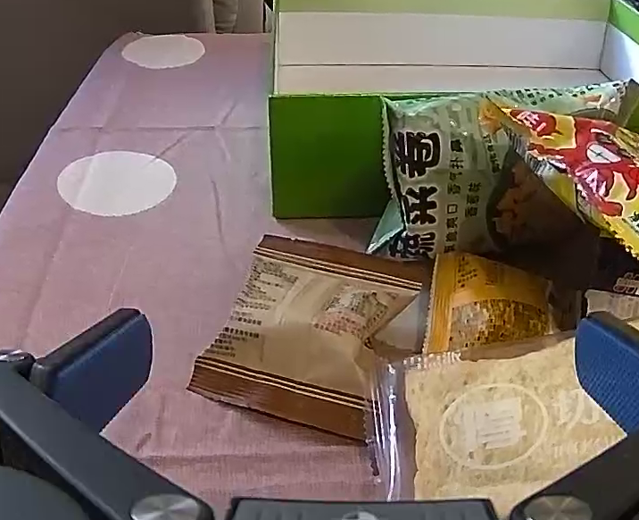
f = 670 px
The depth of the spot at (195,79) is 48.2 centimeters.
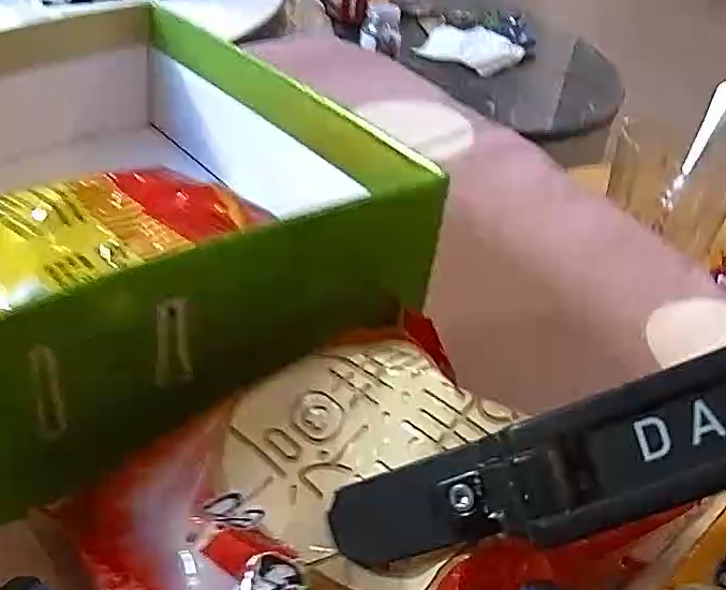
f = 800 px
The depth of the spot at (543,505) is 12.5 centimeters.
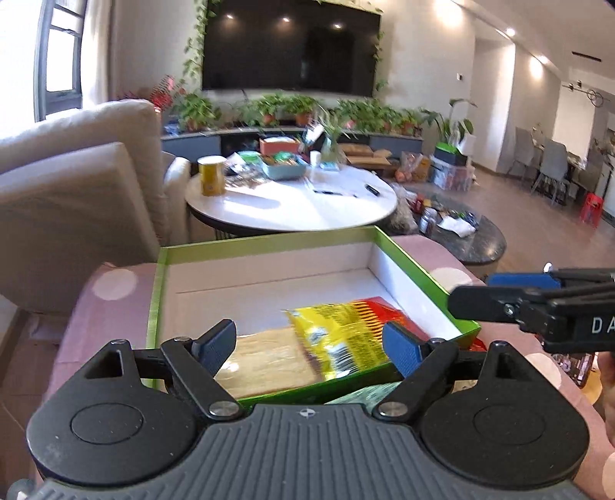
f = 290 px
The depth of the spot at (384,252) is 37.1 centimeters.
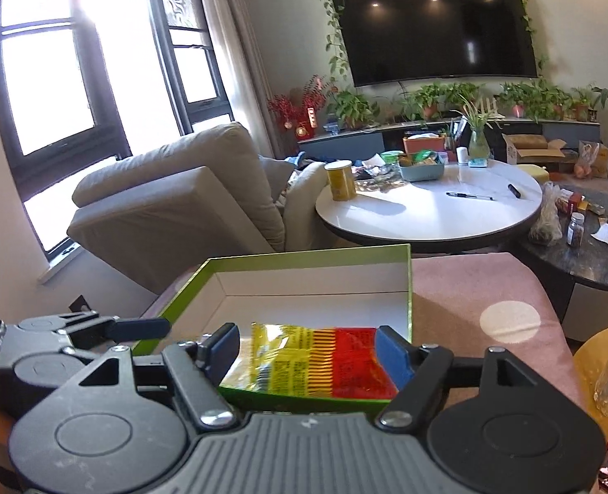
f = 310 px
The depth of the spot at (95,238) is 69.2 centimeters.
